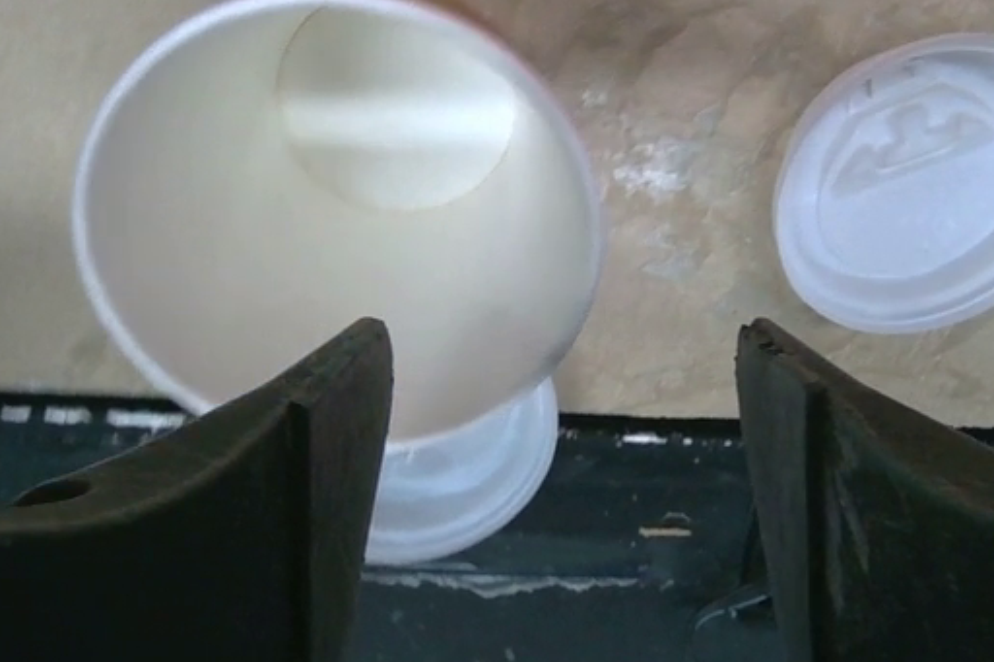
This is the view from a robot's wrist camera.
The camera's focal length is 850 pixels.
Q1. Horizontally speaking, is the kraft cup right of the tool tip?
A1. No

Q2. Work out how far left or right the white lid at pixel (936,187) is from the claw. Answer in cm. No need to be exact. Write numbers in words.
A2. Right by eleven centimetres

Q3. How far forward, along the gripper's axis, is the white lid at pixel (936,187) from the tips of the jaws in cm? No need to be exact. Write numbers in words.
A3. Nine centimetres

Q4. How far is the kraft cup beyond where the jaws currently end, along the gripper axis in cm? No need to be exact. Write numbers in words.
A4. Eight centimetres

